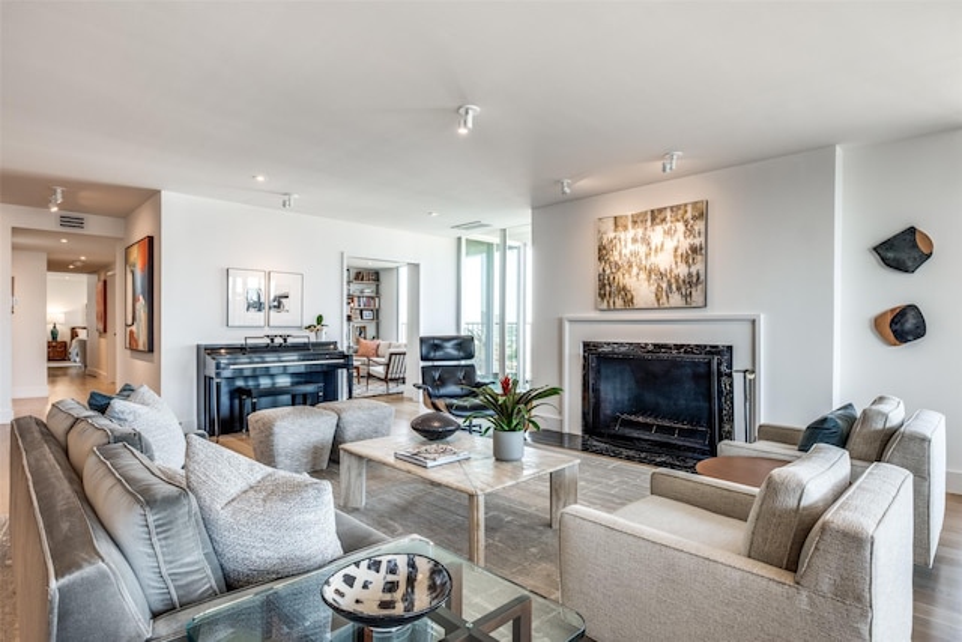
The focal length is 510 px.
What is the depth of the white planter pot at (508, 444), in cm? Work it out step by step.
Edge pixels: (492, 444), (525, 444)
Actual span ~ 18.5 cm
Apparent span = 525 - 492 = 33 px
Distance = focal length * actual span / apparent span = 510 * 18.5 / 33 = 285.9 cm
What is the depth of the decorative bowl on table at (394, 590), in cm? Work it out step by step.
Edge pixels: (320, 590), (451, 590)
Actual span ~ 30.2 cm
Apparent span = 451 - 320 = 131 px
Distance = focal length * actual span / apparent span = 510 * 30.2 / 131 = 117.6 cm
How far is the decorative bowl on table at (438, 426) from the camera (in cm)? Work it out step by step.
Edge pixels: (409, 425), (461, 425)
Actual span ~ 33.4 cm
Apparent span = 461 - 409 = 52 px
Distance = focal length * actual span / apparent span = 510 * 33.4 / 52 = 327.6 cm
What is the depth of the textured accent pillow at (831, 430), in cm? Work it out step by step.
Edge pixels: (797, 448), (857, 417)
Actual span ~ 36.6 cm
Apparent span = sqrt((857 - 797)**2 + (448 - 417)**2) = 68 px
Distance = focal length * actual span / apparent span = 510 * 36.6 / 68 = 274.5 cm
